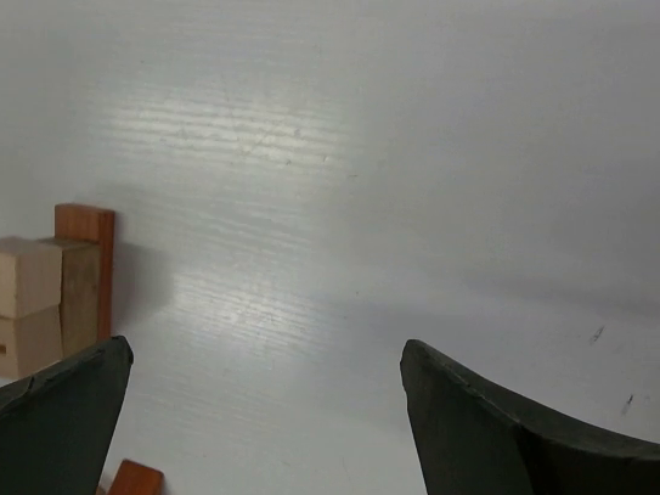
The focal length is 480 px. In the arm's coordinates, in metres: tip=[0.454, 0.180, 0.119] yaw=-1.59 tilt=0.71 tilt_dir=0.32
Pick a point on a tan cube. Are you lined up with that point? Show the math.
Tan cube: pixel (10, 273)
Going straight down, the gripper lands at: (329, 285)
Gap right in the image ~ -0.125 m
Gap up in the image ~ 0.015 m
Image right, in the arm's axes = (cos(yaw), sin(yaw)) = (cos(-1.59), sin(-1.59)) = (-0.019, -1.000)
Image up, in the arm's axes = (-sin(yaw), cos(yaw)) = (1.000, -0.019)
Move = gap right * image right + gap up * image up = -0.125 * (-0.019, -1.000) + 0.015 * (1.000, -0.019) = (0.017, 0.125) m
Target = tip + move = (0.454, 0.180) + (0.017, 0.125) = (0.471, 0.305) m
Length of the move = sqrt(0.017**2 + 0.125**2) = 0.126 m
Lined up (within 0.02 m)? 0.126 >= 0.02, so no
